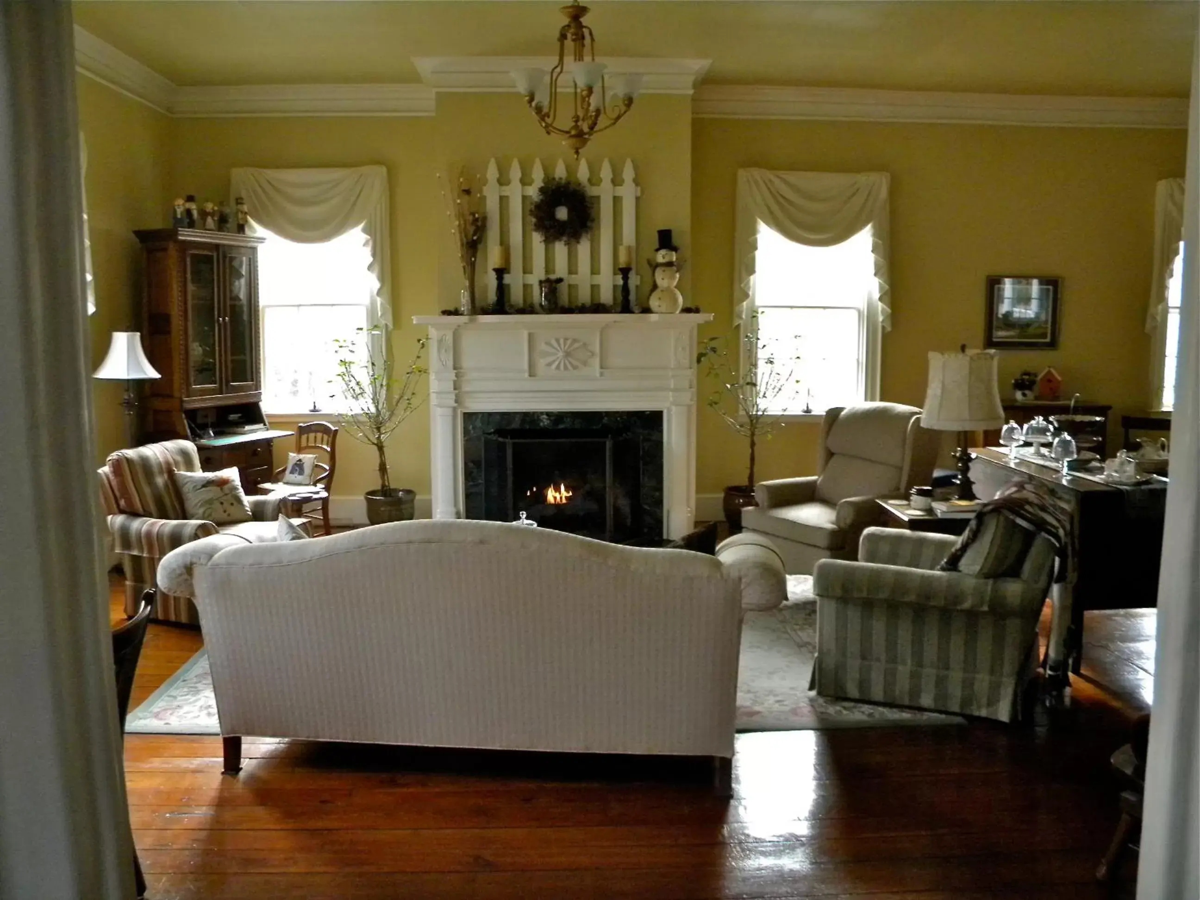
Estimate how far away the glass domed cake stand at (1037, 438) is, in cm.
463.3
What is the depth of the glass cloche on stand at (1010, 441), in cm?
469.5
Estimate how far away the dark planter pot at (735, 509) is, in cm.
652.7
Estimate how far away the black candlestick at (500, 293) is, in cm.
602.0
